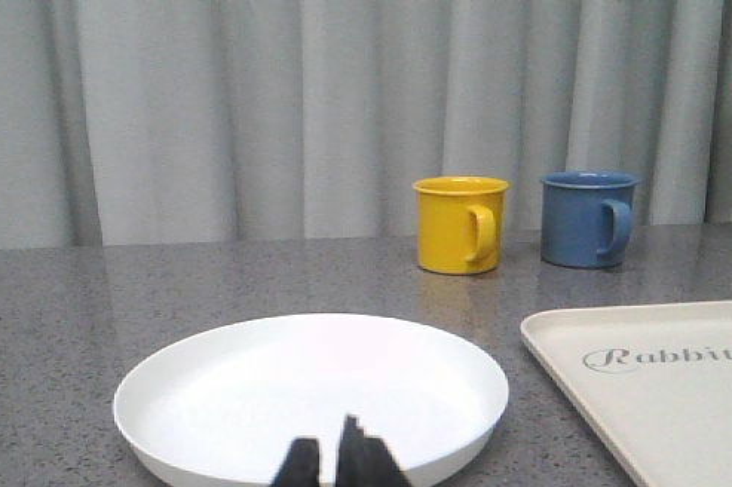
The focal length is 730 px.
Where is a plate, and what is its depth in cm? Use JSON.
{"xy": [312, 389], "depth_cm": 39.3}
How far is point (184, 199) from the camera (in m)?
0.71
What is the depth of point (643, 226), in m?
0.74
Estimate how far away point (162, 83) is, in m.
0.67
